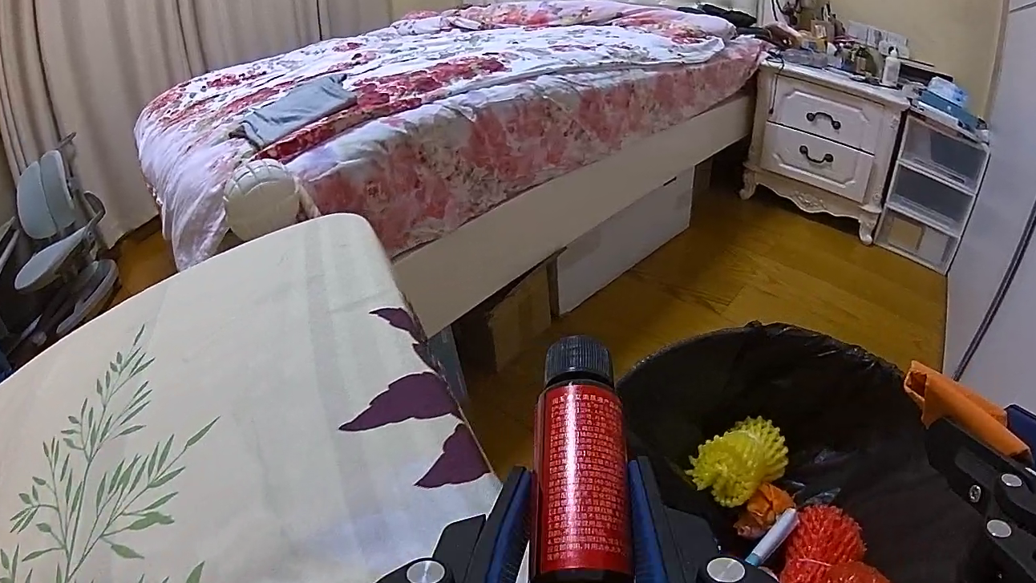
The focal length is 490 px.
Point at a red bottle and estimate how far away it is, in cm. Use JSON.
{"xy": [582, 562], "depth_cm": 9.1}
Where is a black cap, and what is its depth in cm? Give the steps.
Location: (578, 356)
Opposite edges: (545, 360), (611, 360)
Apparent span = 611 − 545 = 66 px
Physical span ≈ 1.8 cm
Distance = focal length × physical span / apparent span = 490 × 1.8 / 66 = 13.4 cm
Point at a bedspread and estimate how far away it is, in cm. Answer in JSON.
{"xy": [475, 106], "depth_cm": 67.4}
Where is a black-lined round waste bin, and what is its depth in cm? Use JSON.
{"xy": [841, 406], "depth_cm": 32.5}
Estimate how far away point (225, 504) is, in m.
0.154
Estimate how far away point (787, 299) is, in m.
1.287
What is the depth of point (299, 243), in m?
0.305
